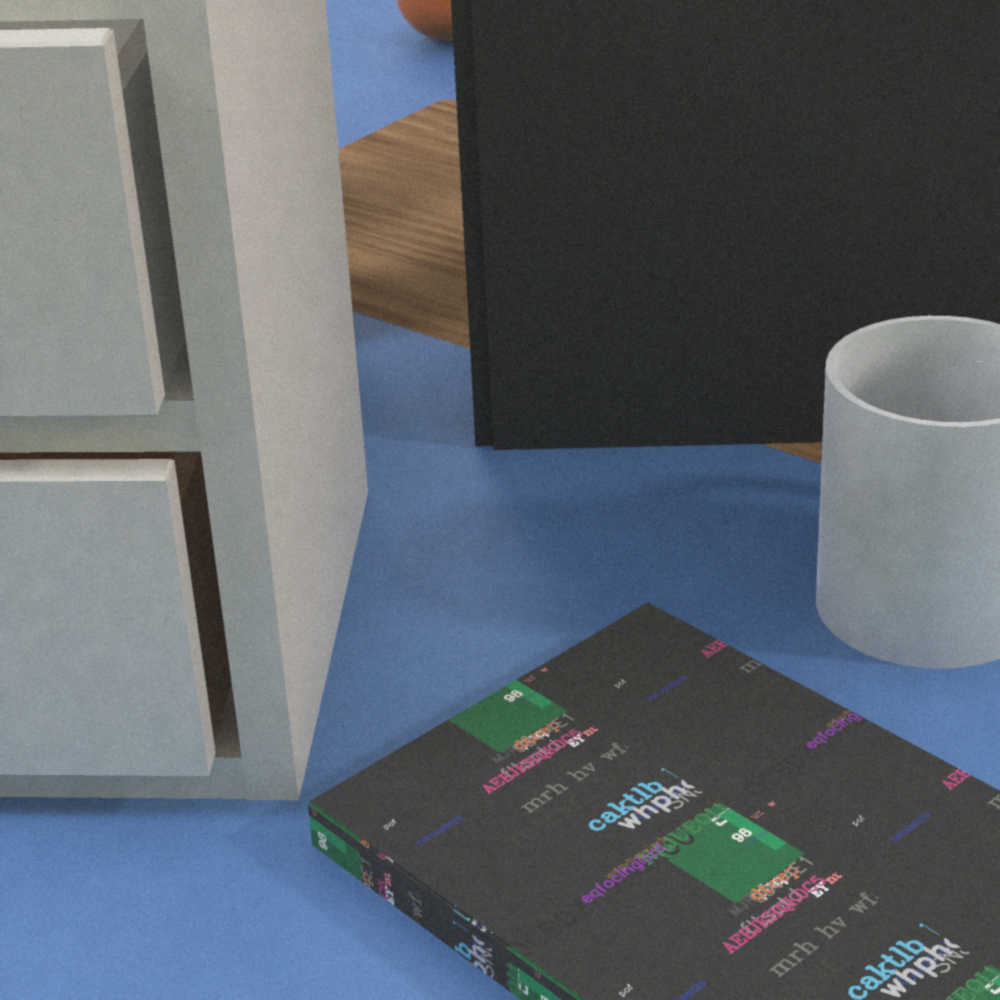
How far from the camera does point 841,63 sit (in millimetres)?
797

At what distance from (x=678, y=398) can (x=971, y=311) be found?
0.403 ft

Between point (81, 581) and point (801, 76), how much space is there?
1.122 ft

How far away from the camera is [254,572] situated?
0.652 m

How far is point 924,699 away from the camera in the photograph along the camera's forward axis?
73.0 cm

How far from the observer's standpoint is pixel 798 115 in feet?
2.652

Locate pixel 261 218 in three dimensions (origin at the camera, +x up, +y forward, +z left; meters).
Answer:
(0.084, 0.635, 0.072)

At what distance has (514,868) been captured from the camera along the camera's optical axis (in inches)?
25.12

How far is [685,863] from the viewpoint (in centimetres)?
63.7

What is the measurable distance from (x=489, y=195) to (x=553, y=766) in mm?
255

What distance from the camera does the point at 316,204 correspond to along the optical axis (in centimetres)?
73.7

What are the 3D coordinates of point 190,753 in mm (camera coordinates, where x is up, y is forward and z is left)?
(-81, 676, 99)

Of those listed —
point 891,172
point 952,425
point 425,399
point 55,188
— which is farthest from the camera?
point 425,399

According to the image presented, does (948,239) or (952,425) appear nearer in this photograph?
(952,425)

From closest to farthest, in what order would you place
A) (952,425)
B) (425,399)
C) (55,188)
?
(55,188)
(952,425)
(425,399)

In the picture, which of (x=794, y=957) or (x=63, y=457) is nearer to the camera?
(x=794, y=957)

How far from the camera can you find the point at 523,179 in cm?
82.5

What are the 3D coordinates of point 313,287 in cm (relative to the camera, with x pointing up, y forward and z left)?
(7.3, 73.0, 6.4)

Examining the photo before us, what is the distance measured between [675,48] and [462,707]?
0.857 feet

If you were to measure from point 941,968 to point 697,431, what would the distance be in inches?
13.04

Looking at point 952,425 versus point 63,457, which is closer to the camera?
point 952,425

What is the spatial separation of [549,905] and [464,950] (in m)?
0.030

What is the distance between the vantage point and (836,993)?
0.588 meters
